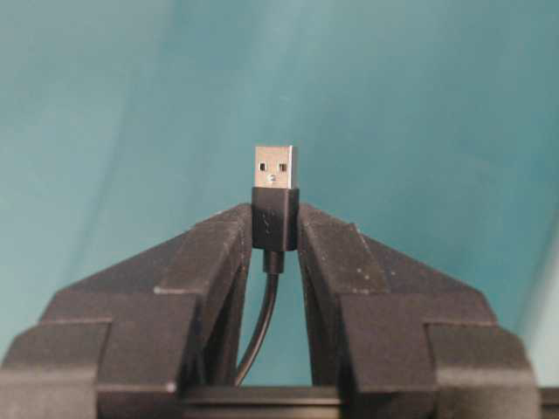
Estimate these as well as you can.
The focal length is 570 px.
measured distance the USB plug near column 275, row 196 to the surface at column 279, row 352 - 6.0 inches
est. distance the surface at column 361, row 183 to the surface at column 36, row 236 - 6.4 inches
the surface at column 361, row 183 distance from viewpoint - 11.9 inches
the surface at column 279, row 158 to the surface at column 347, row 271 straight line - 2.9 inches
